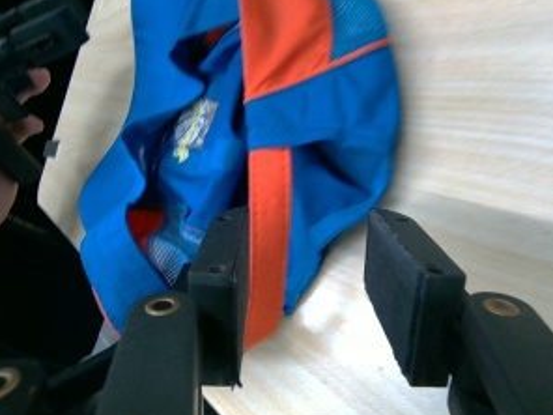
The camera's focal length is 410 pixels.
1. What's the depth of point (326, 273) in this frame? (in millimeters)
157mm from the camera.
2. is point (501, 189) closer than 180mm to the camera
Yes.
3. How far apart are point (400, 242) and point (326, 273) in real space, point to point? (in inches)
It's about 3.1in.
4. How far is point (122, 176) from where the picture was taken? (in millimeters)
246mm or so.
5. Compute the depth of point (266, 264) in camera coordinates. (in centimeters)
The depth is 14.1cm.
